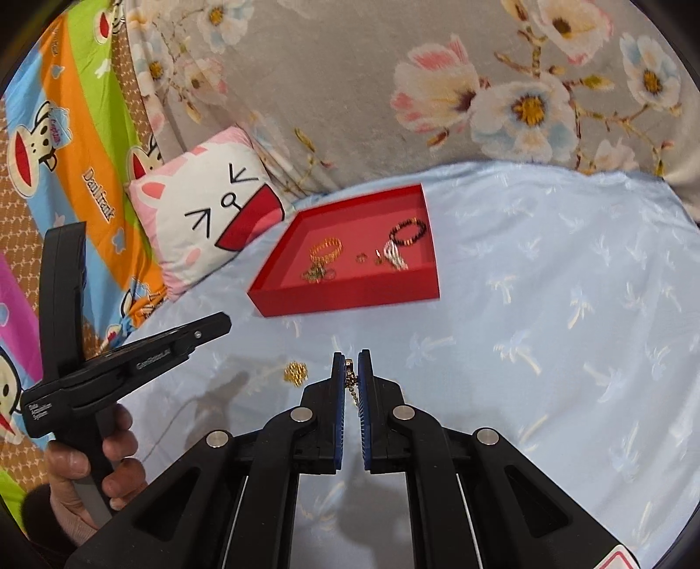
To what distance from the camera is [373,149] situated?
20.50 inches

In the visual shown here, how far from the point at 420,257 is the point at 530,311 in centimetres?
17.0

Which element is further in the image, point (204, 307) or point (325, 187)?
point (325, 187)

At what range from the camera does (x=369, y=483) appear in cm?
17.0

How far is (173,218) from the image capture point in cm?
48.9

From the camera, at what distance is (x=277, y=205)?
602 mm

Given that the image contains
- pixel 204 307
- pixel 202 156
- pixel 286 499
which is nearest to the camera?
pixel 286 499

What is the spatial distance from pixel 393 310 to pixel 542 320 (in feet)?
0.55

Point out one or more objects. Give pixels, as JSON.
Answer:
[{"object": "thin gold chain", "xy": [351, 386]}, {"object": "striped cartoon sheet", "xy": [78, 130]}]

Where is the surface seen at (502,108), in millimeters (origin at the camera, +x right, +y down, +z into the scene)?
(271, -334, 344)

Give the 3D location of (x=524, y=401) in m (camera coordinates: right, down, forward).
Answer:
(0.141, 0.087, 0.176)

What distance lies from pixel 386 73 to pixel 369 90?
0.169 ft

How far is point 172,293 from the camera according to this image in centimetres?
52.9

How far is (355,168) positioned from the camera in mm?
571

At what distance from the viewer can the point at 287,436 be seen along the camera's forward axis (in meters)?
0.07

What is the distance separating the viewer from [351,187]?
58.7cm

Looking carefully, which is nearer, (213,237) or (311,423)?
(311,423)

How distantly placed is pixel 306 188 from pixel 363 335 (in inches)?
19.83
